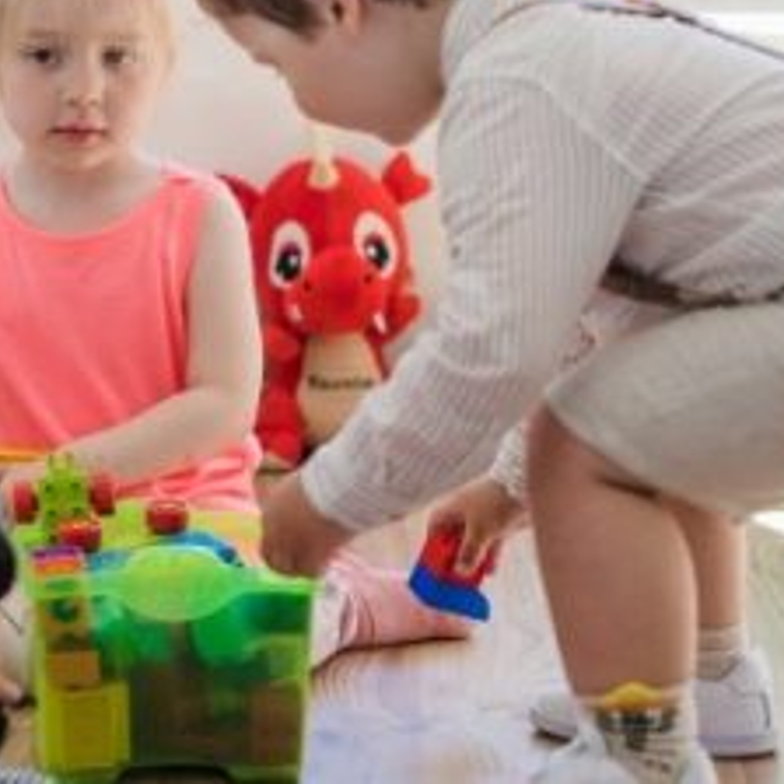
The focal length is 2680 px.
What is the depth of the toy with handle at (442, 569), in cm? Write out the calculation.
Opposite edges: (452, 525), (453, 617)
Physical size ≈ 6.0 cm
Size in the image = √((453 - 452)² + (617 - 525)²) = 92 px
Distance = focal length × physical size / size in the image = 2680 × 6.0 / 92 = 174.8 cm
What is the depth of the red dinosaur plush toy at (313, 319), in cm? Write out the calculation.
Opposite edges: (407, 151), (270, 467)
Physical size ≈ 33.1 cm
Size in the image = √((407 - 270)² + (467 - 151)²) = 344 px
Distance = focal length × physical size / size in the image = 2680 × 33.1 / 344 = 257.9 cm
